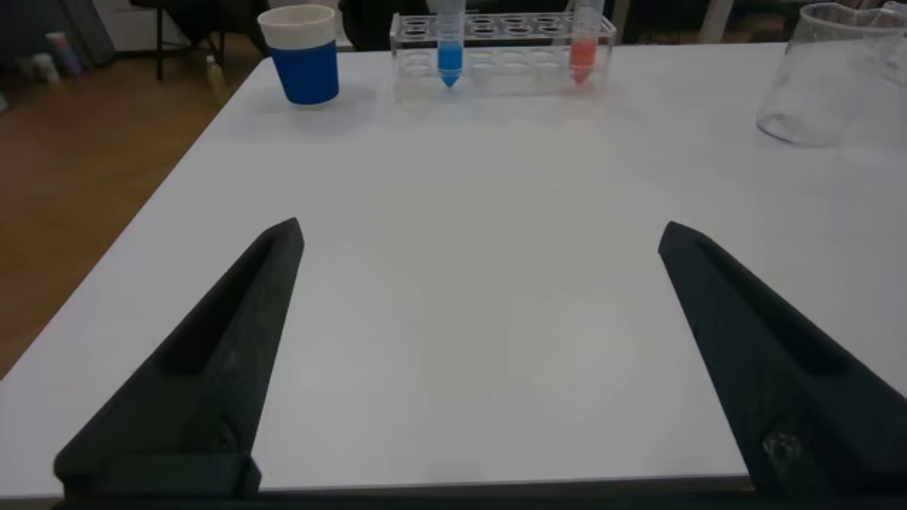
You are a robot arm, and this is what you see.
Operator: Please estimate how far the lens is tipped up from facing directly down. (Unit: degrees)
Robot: 47 deg
